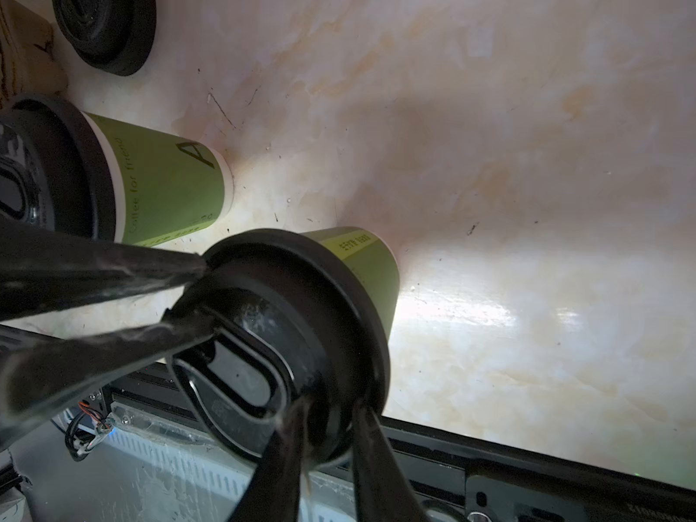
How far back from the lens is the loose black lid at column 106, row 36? 20.5 cm, roughly.
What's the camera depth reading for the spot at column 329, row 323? Around 8.9 cm.
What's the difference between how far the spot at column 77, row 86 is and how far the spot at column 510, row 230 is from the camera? That's about 9.3 cm.
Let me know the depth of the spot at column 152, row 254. The depth is 8.1 cm.
